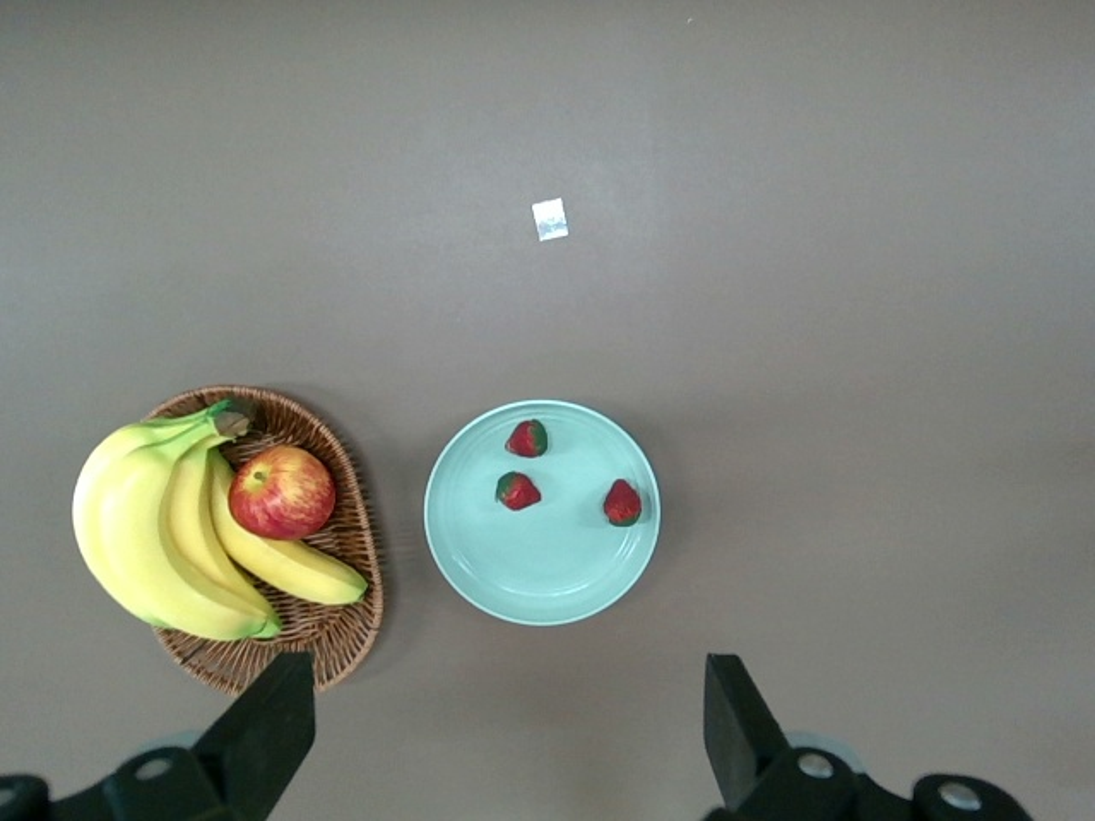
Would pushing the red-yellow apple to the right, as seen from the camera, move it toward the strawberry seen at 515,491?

yes

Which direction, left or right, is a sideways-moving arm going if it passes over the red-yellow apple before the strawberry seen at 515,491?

right

